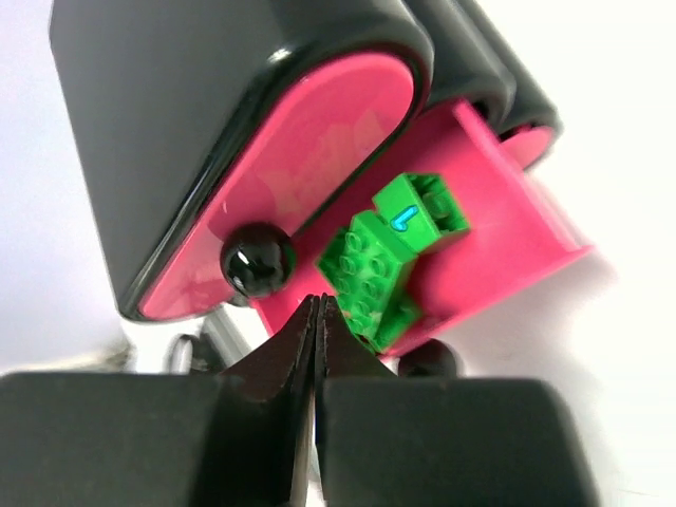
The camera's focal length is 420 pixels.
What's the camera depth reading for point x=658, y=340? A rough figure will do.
roughly 200 mm
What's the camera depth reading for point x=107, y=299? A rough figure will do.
roughly 665 mm
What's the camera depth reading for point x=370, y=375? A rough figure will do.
roughly 80 mm
